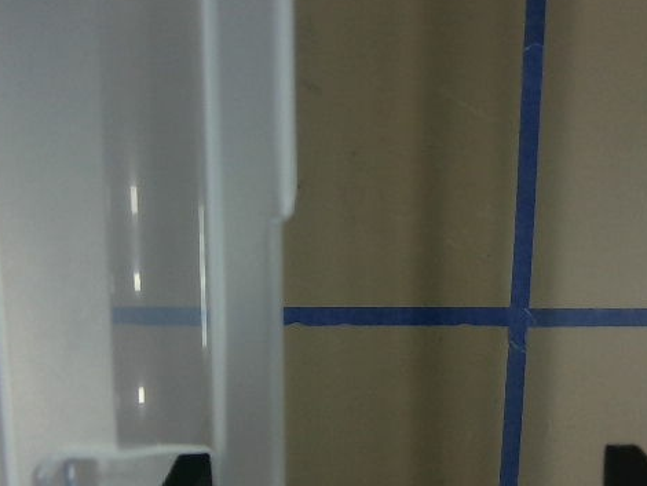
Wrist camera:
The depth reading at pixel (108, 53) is 30.5 cm.
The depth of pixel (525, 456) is 34.2 cm.
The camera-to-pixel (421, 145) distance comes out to 31.4 cm.
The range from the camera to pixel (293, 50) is 30.6 cm.
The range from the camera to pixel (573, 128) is 31.3 cm.
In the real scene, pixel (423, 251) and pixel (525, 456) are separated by 12.7 cm, point to point.
